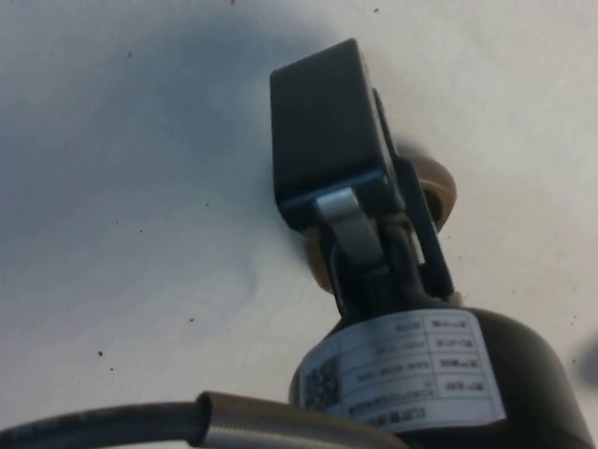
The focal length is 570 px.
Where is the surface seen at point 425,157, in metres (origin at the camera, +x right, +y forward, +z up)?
(0.060, 0.274, 0.037)

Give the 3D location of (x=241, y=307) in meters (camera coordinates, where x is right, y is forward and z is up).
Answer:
(-0.035, 0.339, -0.044)

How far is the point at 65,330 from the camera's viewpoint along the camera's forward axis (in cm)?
33.4

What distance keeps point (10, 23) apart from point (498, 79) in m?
0.199

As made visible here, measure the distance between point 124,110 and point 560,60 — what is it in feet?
0.621

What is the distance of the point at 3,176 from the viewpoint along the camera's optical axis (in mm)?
256

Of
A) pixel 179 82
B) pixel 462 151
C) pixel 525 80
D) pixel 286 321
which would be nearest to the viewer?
pixel 179 82

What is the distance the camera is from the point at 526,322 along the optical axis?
1.272ft

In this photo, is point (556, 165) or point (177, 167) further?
point (556, 165)

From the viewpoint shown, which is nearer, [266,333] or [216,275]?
[216,275]

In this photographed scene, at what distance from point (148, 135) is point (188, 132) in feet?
0.057

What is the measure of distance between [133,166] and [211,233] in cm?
5.5

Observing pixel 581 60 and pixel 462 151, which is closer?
pixel 581 60

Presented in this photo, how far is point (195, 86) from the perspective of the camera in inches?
9.34

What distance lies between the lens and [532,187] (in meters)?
0.302

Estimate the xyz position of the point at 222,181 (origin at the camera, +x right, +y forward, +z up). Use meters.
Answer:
(-0.038, 0.273, 0.025)

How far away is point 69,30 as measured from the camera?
0.215 meters

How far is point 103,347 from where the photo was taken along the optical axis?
0.349 meters

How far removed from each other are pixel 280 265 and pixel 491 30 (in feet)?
0.521

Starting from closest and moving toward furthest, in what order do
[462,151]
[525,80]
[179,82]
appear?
[179,82] → [525,80] → [462,151]

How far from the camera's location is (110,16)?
213mm

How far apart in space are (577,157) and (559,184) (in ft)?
0.058

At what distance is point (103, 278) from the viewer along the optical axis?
1.013ft
